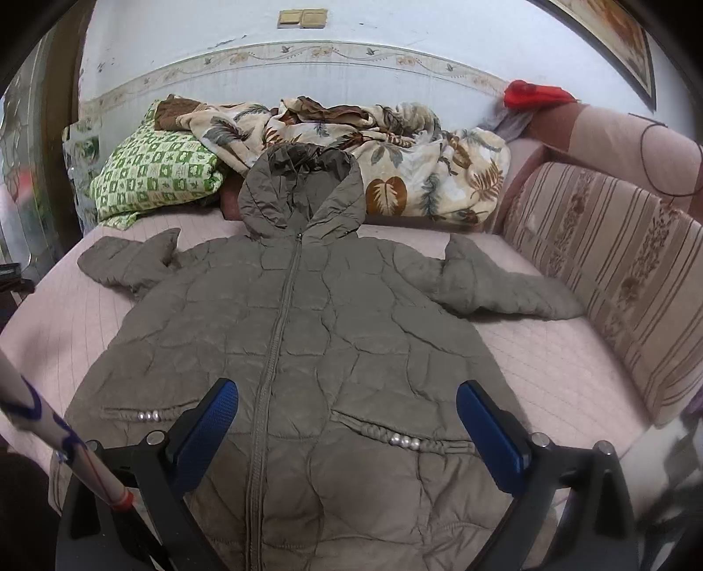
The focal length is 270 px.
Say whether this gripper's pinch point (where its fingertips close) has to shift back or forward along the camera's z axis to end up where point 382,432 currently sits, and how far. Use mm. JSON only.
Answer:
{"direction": "forward", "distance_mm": 86}

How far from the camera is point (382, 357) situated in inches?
11.41

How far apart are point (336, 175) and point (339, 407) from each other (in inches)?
21.13

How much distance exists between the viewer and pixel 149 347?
260 millimetres

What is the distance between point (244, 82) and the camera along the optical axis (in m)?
0.663

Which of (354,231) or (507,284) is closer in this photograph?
(507,284)

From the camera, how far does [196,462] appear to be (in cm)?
6.6

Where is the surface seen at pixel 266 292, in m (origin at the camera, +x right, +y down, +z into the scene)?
(-0.118, -0.017, 0.381)

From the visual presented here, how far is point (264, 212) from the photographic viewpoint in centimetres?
51.0

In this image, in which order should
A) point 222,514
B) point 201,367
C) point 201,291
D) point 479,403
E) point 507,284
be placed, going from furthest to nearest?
1. point 507,284
2. point 201,291
3. point 201,367
4. point 222,514
5. point 479,403

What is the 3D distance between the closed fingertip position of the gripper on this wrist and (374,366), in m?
0.155

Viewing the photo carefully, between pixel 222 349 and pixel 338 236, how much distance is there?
334mm

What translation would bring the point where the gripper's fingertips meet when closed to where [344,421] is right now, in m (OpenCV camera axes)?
(-0.004, 0.069, 0.095)

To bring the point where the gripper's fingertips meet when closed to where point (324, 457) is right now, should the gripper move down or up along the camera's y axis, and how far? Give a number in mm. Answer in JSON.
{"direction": "down", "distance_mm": 90}

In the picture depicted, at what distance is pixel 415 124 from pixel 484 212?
1.179ft

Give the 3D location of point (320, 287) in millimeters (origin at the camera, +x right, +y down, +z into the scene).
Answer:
(-41, -25, 406)

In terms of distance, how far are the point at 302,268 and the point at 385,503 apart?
0.364 metres

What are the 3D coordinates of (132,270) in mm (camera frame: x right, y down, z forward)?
(-344, -53, 328)

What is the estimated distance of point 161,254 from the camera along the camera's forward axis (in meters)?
0.378

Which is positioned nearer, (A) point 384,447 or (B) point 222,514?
(B) point 222,514

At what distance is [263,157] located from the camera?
1.609 ft

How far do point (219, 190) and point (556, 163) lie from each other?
39.25 inches

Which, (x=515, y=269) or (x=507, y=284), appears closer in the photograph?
(x=507, y=284)

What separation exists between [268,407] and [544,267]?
2.350 feet

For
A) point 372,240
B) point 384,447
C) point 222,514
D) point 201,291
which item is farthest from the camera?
point 372,240

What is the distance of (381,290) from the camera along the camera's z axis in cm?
41.0

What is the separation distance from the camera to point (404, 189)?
64.0 cm
